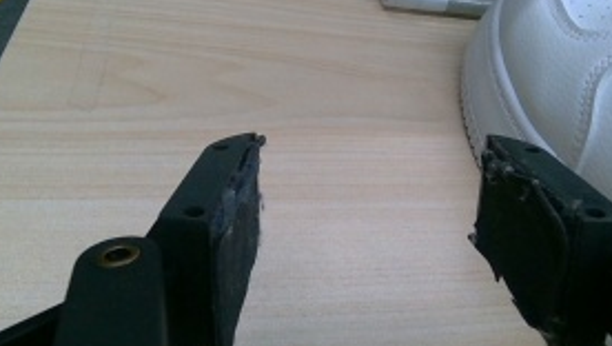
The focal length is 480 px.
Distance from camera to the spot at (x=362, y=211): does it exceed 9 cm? yep
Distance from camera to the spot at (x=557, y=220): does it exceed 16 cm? nope
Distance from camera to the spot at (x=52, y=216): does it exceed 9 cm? yep
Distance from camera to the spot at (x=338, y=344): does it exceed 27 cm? nope
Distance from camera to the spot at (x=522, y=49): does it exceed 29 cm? nope
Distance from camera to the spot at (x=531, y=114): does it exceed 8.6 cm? yep
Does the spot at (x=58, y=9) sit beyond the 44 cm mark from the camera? nope
